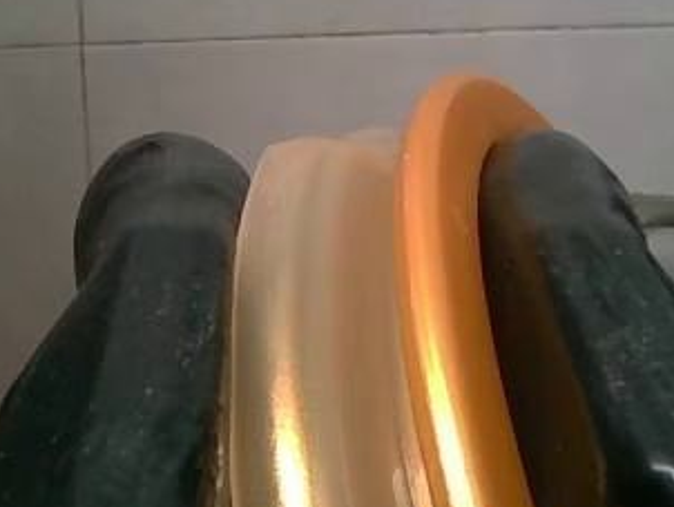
### What's the distance between pixel [427, 21] and pixel [438, 182]? (Unit: cm)
Estimated: 58.4 centimeters.

### Where along the depth axis is pixel [309, 421], counting from the camera? (Unit: cm)
I'd say 6.9 centimeters.

### What's the range from the camera to pixel [427, 21]? (Unit: cm)
Around 63.7 centimeters.

### In the actual world, pixel [309, 421] is how far from pixel [454, 224]? (Unit: cm)
Best guess: 2.1 centimeters.

### What's the depth of pixel [438, 182] in this frame? (Unit: cm)
Looks like 7.9 centimeters.

